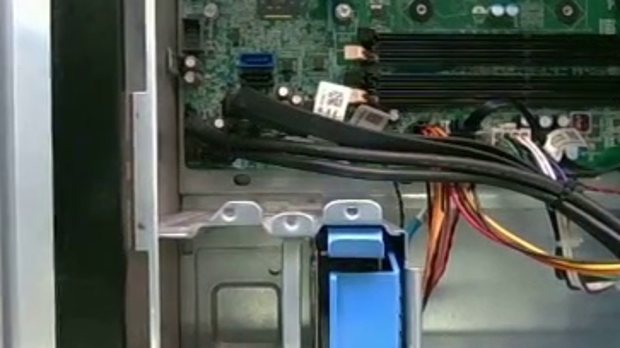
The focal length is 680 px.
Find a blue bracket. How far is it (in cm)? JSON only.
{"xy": [366, 299], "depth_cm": 20.0}
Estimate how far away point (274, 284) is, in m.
0.355
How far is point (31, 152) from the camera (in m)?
0.352
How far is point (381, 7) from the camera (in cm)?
33.8
